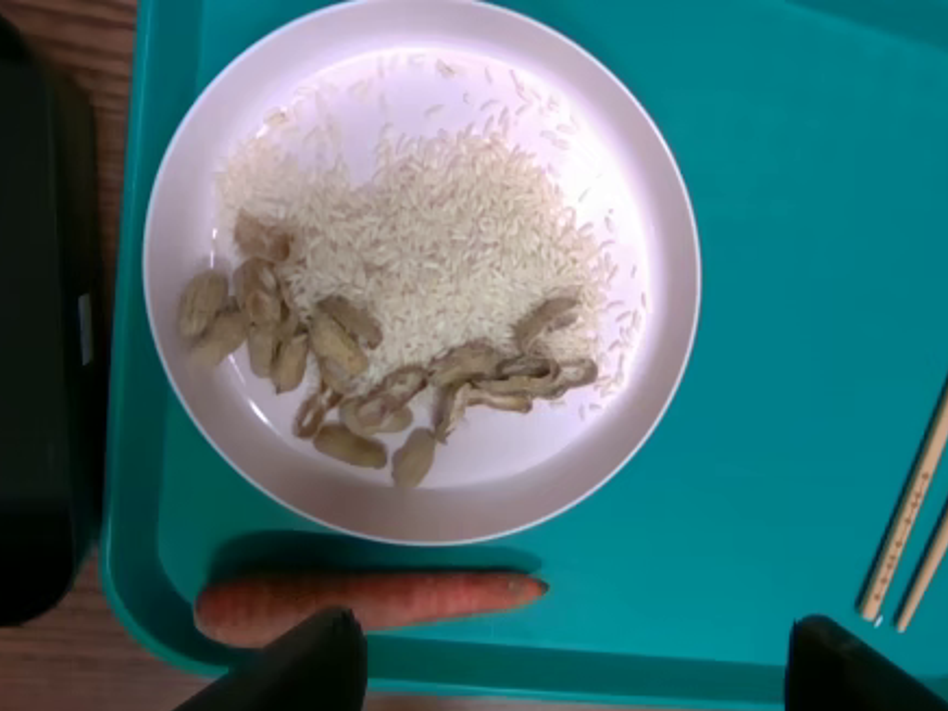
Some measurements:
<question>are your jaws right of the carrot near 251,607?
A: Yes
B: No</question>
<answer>A</answer>
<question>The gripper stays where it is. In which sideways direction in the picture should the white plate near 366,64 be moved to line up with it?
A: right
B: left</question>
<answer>A</answer>
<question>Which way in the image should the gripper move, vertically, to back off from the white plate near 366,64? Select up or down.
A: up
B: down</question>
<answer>B</answer>
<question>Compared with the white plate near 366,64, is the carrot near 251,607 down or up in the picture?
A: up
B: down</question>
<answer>B</answer>
